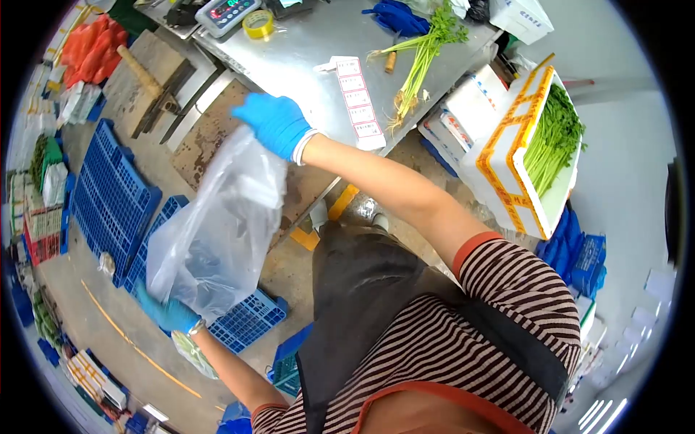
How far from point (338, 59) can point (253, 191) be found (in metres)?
0.477

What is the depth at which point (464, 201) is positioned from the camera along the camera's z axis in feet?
5.066

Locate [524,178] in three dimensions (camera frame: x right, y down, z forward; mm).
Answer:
(552, -112, 503)

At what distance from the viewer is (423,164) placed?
145.7cm

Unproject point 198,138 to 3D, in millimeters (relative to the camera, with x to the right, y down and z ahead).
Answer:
(-595, -312, 735)

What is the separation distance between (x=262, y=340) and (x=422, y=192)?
60.50 inches

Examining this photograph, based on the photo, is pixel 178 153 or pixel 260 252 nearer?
pixel 260 252

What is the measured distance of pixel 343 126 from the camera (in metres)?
0.573

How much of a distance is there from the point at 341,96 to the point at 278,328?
5.171ft

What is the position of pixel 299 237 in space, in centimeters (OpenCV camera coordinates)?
(-27.7, 14.2, 140.5)

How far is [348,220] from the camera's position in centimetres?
153.7

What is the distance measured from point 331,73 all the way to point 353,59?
0.081 m

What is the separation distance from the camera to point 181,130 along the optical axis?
0.783m

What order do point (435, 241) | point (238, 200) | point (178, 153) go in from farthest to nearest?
1. point (178, 153)
2. point (238, 200)
3. point (435, 241)

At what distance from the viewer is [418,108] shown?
1.945 ft

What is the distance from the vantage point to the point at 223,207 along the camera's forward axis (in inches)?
22.81

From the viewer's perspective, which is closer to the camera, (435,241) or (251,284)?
(435,241)

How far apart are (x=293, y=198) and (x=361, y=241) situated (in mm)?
299

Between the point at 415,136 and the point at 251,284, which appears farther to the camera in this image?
the point at 415,136

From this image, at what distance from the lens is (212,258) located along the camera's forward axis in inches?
22.22

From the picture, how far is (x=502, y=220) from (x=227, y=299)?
40.81 inches

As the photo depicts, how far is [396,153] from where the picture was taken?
1.420m

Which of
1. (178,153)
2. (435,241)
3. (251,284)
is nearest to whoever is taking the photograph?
(435,241)
